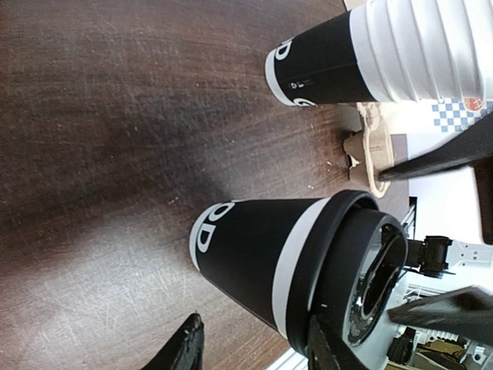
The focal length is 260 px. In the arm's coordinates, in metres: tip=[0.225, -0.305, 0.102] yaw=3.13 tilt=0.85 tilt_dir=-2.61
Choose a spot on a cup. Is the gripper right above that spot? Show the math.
Cup: at (291, 258)
Going straight down, the gripper lands at: (157, 268)
Error right in the picture ≈ 0.016 m
Error up in the picture ≈ 0.027 m
Picture right, in the arm's axes = (cos(yaw), sin(yaw)) = (cos(3.13), sin(3.13)) = (-1.000, 0.012)
Picture up, in the arm's axes = (-sin(yaw), cos(yaw)) = (-0.012, -1.000)
Move = error right × picture right + error up × picture up = 0.016 × (-1.000, 0.012) + 0.027 × (-0.012, -1.000) = (-0.016, -0.027) m
Target = tip + move = (0.225, -0.305) + (-0.016, -0.027) = (0.209, -0.332) m
Distance to move = √((-0.016)² + (-0.027)²) = 0.031 m
Lined up (within 0.02 m)? 0.031 ≥ 0.02, so no
